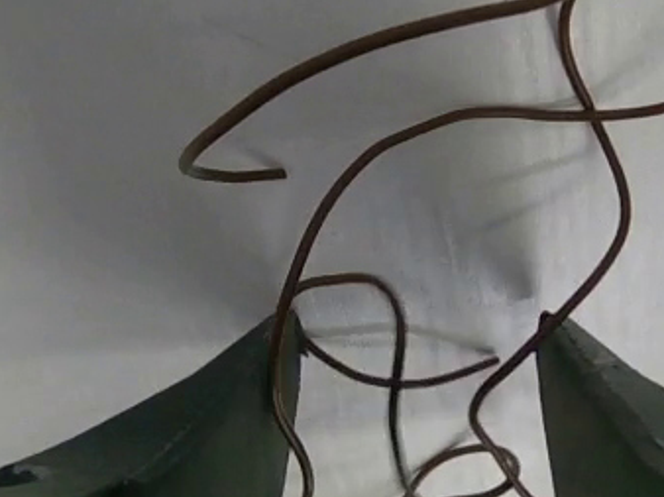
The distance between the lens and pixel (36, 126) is 4.9 in.
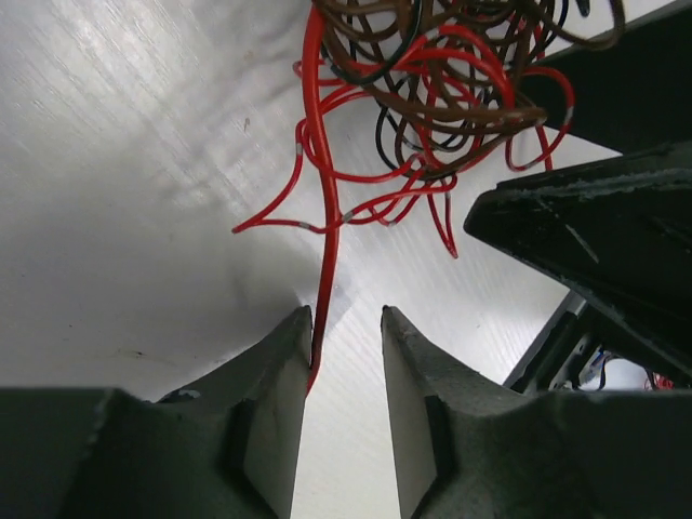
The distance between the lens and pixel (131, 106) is 3.6 in.
